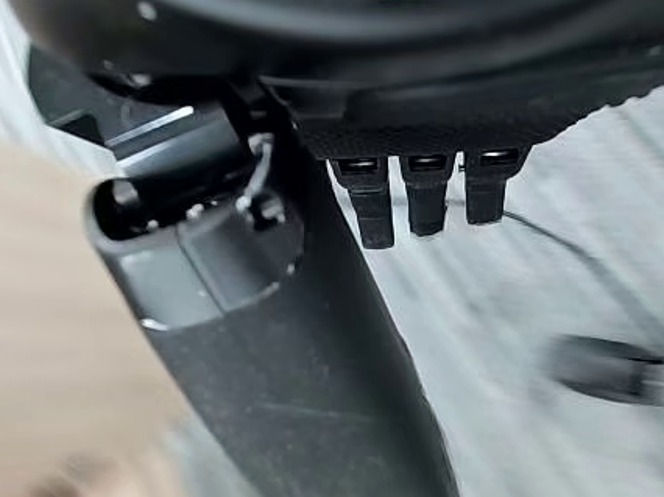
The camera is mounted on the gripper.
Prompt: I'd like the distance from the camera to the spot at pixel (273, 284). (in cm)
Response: Maybe 6.2 cm.

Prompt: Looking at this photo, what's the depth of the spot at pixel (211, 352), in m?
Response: Its depth is about 0.064 m.

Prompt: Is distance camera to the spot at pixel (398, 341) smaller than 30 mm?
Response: No.

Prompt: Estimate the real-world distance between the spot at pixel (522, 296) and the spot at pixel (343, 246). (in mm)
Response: About 561 mm, straight-line.

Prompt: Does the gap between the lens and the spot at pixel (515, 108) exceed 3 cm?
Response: Yes.

